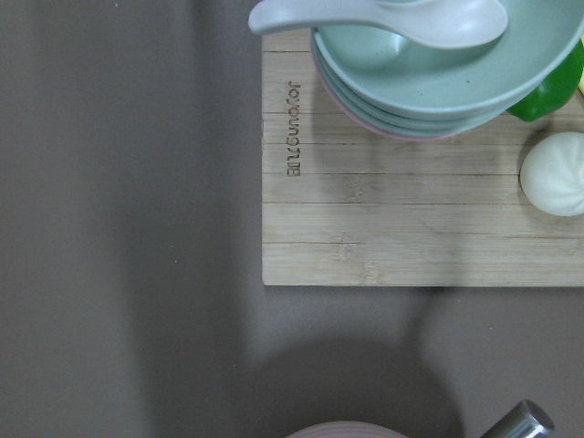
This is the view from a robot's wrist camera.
(1) Guess how far the wooden board at 383,220 is from the lens. Measure in inches.
Solution: 12.9
(2) Roughly how far is the spot at pixel 127,18 from the wooden board at 383,220 in the actual scene? Measure in inches.
Solution: 10.0
(3) Please tell me the depth of the spot at pixel 522,103 as seen from the camera. Measure in inches.
Solution: 11.1
(4) I wonder if the spot at pixel 330,19 is further away from the camera than the spot at pixel 88,170. Answer yes or no.
Solution: No
(5) Find the distance between the spot at pixel 298,391 and the camera. Measure in inches.
Solution: 13.6
(6) Of the spot at pixel 528,33 and the spot at pixel 436,234, which has the smaller depth?
Solution: spot at pixel 528,33
